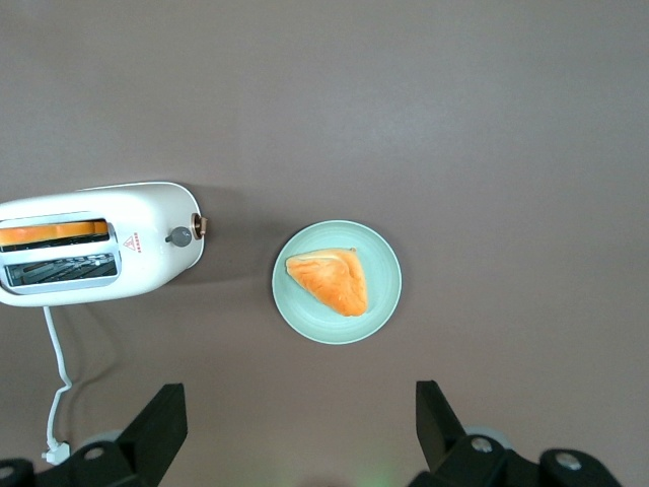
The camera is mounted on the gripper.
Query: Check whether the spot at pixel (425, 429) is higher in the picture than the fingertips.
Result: No.
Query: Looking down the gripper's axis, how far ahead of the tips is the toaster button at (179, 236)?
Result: Looks like 12 inches.
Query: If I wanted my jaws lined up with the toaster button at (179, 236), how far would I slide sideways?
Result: About 7 inches to the left, I think.
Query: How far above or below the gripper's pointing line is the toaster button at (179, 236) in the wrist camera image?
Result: A correction of 1 inch up.
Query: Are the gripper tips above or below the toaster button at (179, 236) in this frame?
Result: In the frame, the gripper tips are below the toaster button at (179, 236).
